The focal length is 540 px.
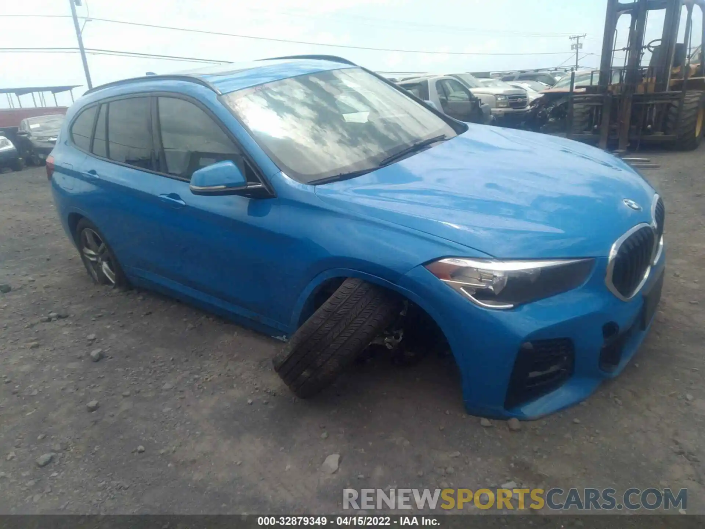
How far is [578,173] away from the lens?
2.96 metres

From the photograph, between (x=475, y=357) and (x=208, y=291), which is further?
(x=208, y=291)

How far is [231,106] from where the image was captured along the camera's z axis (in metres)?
3.19

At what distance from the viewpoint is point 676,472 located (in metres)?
2.24

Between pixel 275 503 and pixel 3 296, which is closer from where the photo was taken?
pixel 275 503

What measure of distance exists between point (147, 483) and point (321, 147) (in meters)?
1.96

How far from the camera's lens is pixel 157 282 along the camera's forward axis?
13.0 ft

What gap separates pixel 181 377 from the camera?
339cm

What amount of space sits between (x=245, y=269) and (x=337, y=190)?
2.51 ft

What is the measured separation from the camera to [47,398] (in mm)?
3336

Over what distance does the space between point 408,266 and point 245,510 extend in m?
1.27

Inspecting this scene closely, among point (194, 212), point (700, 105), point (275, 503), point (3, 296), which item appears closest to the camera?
point (275, 503)

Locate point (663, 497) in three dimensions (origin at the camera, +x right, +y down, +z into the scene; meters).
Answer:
(1.23, 0.93, 2.15)

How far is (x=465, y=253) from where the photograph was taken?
2.31m

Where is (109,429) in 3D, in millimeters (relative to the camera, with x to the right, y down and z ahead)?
(-1335, 903, 2971)

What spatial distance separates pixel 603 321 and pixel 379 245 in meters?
1.06

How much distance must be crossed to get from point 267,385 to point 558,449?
162 centimetres

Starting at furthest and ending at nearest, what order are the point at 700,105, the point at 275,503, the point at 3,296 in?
the point at 700,105 → the point at 3,296 → the point at 275,503

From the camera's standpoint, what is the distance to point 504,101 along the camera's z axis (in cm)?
1443

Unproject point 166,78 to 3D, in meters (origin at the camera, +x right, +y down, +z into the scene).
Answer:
(-1.29, -1.29, 3.73)

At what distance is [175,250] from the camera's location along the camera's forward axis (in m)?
3.57

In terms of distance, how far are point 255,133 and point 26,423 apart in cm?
212

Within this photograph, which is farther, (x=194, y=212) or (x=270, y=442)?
(x=194, y=212)
